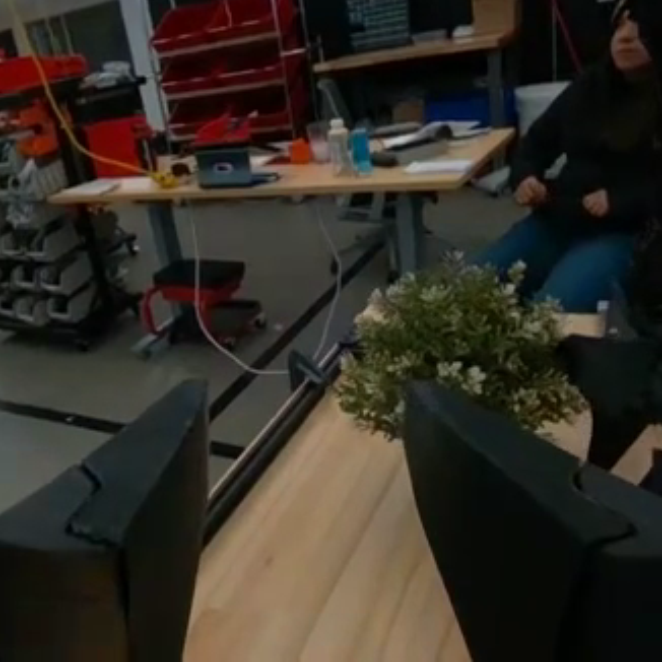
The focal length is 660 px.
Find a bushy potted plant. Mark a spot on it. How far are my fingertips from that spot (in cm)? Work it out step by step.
Where the fingertips would meet: pixel (309, 417), depth ≈ 11.0 cm
Bushy potted plant: pixel (449, 327), depth ≈ 51.0 cm
Forward = object depth − fingertip depth = 51.0 − 11.0 = 40.0 cm
Right of the fingertips ≈ 14.6 cm
Down from the fingertips ≈ 0.0 cm
Total distance = √(forward² + right² + down²) = √(40.0² + 14.6² + 0.0²) = 42.6 cm
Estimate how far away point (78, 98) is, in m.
3.305
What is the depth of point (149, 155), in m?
3.116
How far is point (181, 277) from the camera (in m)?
3.338
